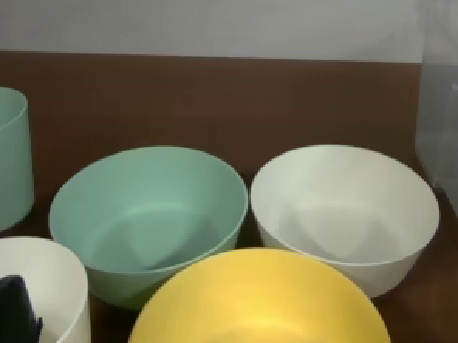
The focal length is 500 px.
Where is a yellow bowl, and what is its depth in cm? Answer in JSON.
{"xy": [259, 329], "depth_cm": 28.3}
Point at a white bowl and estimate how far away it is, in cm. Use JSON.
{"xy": [345, 207], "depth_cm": 37.9}
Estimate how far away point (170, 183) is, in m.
0.37
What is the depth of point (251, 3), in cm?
59.3
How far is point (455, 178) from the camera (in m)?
0.38
